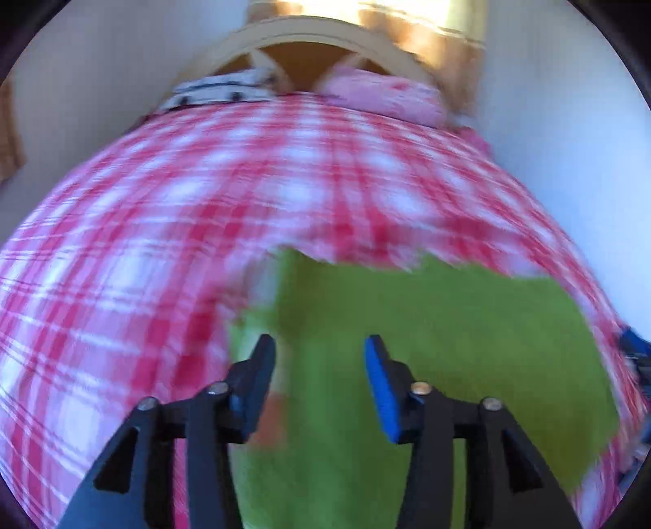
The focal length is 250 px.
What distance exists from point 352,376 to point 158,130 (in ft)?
3.099

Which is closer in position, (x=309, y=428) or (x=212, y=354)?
(x=309, y=428)

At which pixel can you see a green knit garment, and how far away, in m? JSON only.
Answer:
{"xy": [440, 346], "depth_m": 0.177}

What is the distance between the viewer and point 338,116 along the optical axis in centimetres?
74.1

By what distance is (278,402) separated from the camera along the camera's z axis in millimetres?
137

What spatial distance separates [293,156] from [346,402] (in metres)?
0.430

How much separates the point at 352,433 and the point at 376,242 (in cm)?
19.7

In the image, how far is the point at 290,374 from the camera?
0.150 meters

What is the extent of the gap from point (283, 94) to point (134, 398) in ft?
4.893

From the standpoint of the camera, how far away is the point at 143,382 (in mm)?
142

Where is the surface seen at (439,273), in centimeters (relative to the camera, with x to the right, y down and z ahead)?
(12.4, -0.4, 23.2)

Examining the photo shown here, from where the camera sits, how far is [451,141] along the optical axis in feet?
2.602

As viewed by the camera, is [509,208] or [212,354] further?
[509,208]

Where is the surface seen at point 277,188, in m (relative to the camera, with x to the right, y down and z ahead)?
(-0.059, -0.129, 0.339)

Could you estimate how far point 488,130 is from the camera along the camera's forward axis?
127.0cm

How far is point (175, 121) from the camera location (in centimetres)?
69.3

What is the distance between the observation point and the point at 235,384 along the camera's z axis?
2.96 inches
